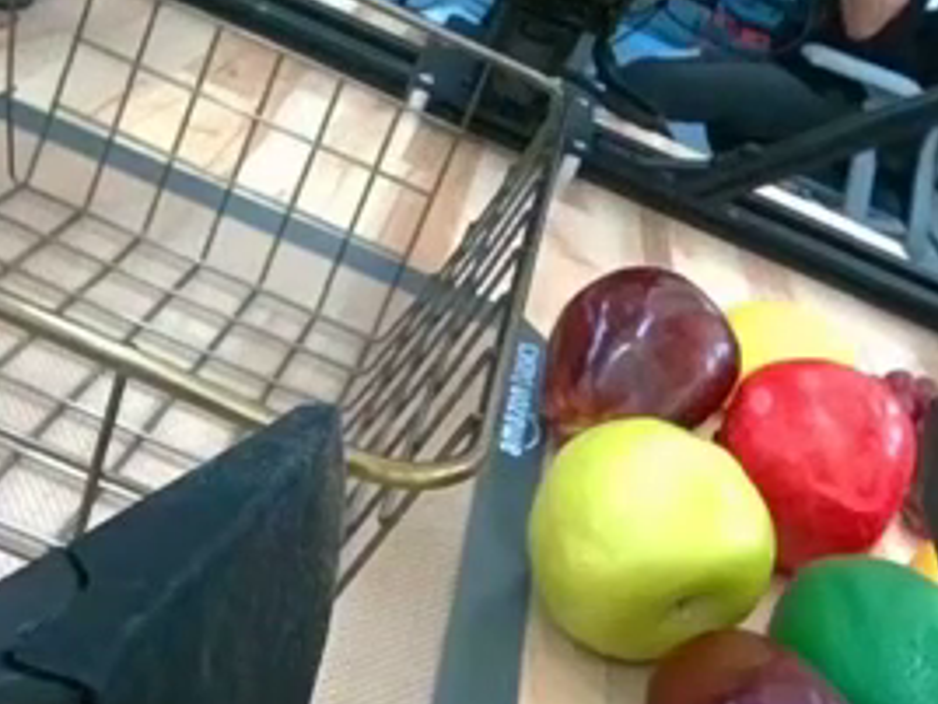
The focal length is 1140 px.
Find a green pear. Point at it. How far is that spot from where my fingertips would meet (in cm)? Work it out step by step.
Where the fingertips would meet: pixel (632, 454), depth: about 11.0 cm
Green pear: pixel (645, 530), depth: about 32.6 cm
Forward = object depth - fingertip depth = 32.6 - 11.0 = 21.6 cm
Right of the fingertips: about 2.4 cm
Down from the fingertips: about 6.0 cm
Straight-line distance = sqrt(forward^2 + right^2 + down^2) = sqrt(21.6^2 + 2.4^2 + 6.0^2) = 22.5 cm
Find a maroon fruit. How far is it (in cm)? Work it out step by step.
Pixel: (638, 337)
Opposite edges: (548, 353), (733, 342)
Apparent span = sqrt((733 - 548)^2 + (353 - 342)^2) = 185 px
Physical span: about 7.2 cm
Distance = focal length * physical span / apparent span = 1140 * 7.2 / 185 = 44.4 cm
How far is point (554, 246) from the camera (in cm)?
64.2
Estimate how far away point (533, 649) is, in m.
0.333
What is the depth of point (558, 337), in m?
0.445
